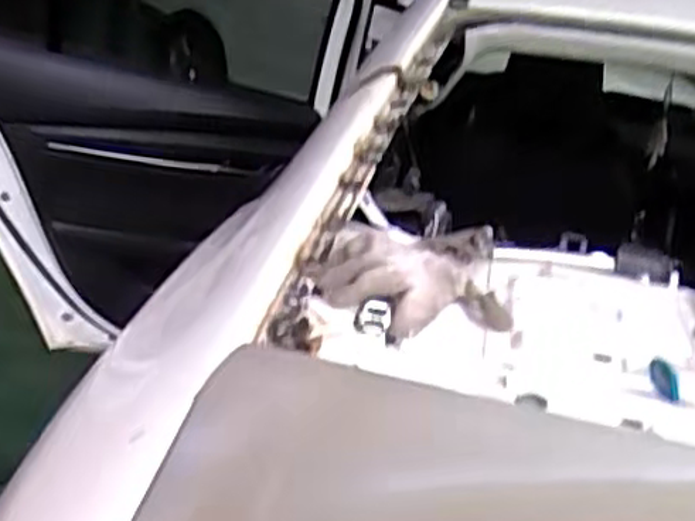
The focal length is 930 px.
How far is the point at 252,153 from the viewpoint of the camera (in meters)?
2.071

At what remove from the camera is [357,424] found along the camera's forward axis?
0.612 m

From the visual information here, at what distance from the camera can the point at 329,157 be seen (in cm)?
91.2

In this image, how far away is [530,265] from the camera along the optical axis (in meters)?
0.971

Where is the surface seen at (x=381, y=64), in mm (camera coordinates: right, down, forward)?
(37, -215, 1019)

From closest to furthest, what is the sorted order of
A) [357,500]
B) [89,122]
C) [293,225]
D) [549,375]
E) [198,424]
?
[357,500] < [198,424] < [549,375] < [293,225] < [89,122]

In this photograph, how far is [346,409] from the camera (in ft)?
2.047

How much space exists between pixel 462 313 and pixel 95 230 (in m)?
1.406

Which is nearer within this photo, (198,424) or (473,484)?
(473,484)

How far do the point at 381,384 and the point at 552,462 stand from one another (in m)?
0.135

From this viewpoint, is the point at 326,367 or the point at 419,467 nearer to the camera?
the point at 419,467

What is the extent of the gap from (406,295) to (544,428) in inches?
7.68

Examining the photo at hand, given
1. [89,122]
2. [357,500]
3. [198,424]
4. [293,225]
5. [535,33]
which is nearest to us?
[357,500]

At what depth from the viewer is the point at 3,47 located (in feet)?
6.467

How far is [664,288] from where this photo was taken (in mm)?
978

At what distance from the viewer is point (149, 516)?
1.847ft

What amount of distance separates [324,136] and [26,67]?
1197mm

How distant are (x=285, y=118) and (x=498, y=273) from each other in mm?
1226

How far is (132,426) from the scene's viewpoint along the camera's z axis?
0.643 m

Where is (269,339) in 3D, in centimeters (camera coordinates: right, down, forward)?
(-6.0, 6.0, 71.7)

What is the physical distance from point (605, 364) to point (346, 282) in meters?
0.224

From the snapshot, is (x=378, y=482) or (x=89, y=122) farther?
(x=89, y=122)

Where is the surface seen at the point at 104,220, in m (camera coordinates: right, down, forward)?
(-0.535, -0.089, 2.060)
